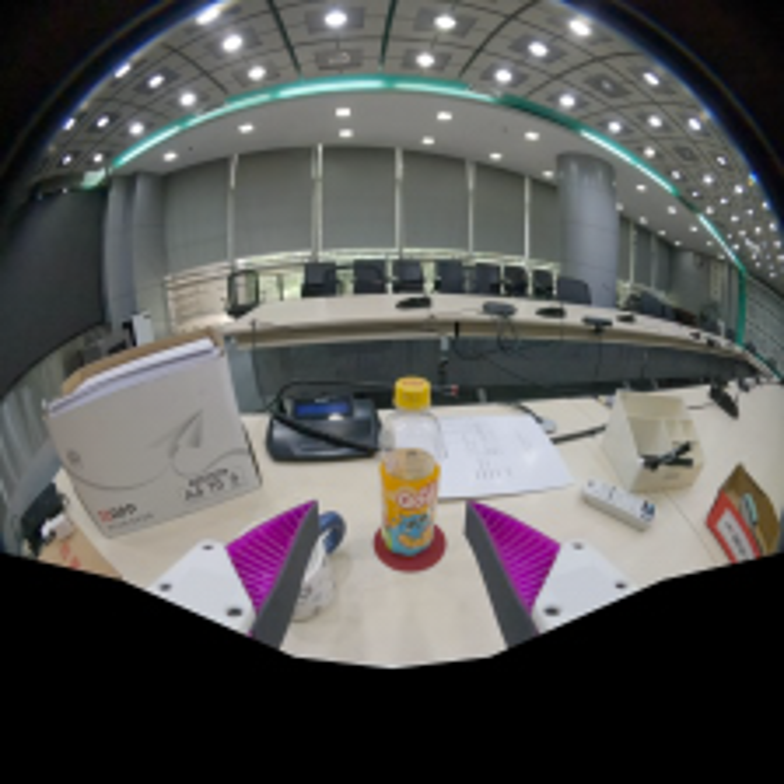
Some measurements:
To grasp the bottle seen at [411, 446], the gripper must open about 2.0 inches.
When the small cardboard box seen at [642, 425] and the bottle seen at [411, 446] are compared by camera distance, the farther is the small cardboard box.
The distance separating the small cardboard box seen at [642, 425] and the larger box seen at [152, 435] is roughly 30.3 inches.
